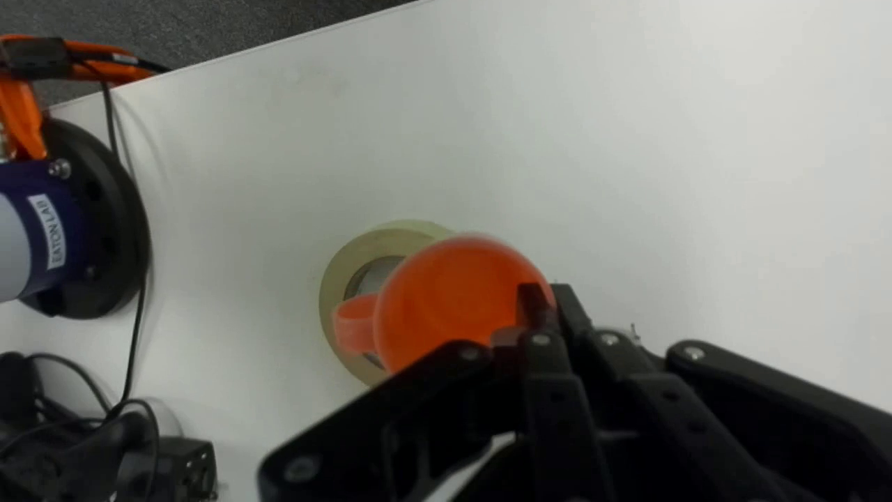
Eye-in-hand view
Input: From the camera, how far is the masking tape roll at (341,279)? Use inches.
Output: 12.6 inches
